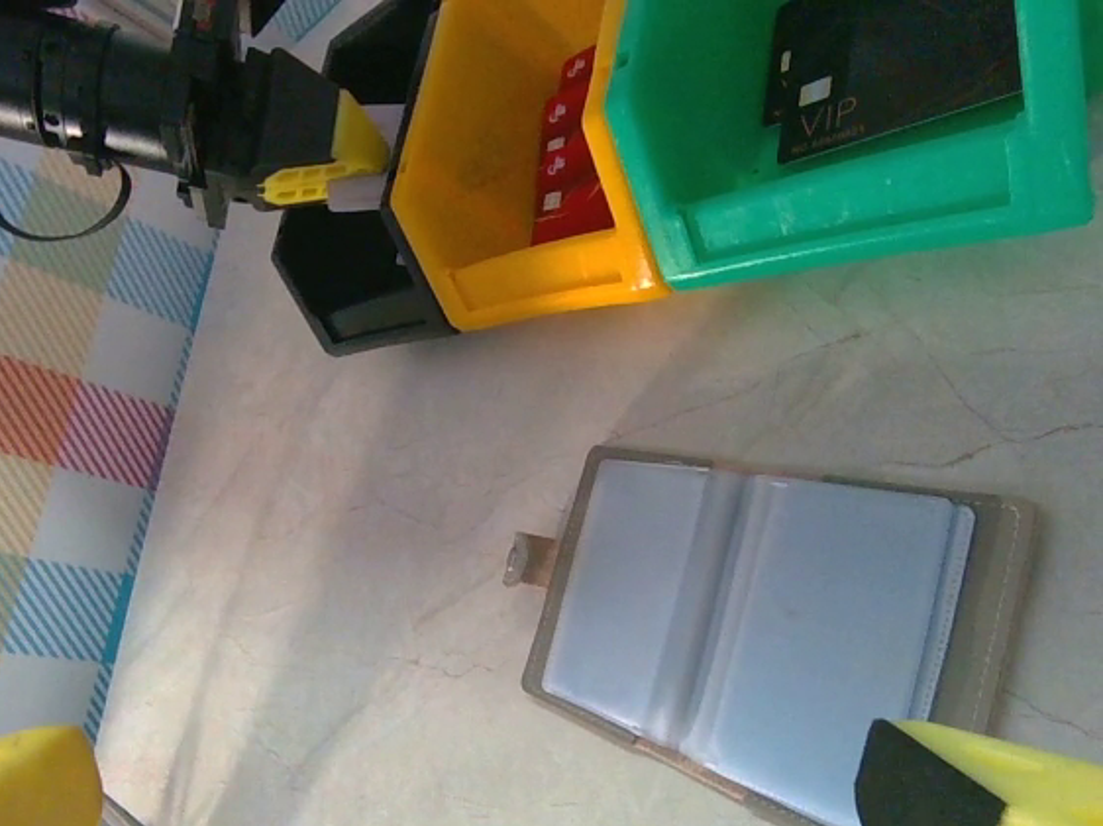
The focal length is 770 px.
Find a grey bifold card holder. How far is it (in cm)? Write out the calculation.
Location: (738, 617)
Edge pixels: (548, 584), (996, 696)
Span in pixels = sqrt((996 - 548)^2 + (696 - 584)^2) = 462 px
True span: about 15.5 cm
Distance from the camera = focal length * true span / span in pixels = 770 * 15.5 / 462 = 25.8 cm
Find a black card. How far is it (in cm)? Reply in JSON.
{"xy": [864, 69], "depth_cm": 26.1}
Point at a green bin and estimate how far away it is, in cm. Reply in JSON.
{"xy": [996, 171], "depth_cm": 19.6}
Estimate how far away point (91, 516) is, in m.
0.743
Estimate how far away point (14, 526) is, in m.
0.700
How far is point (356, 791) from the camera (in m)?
0.381
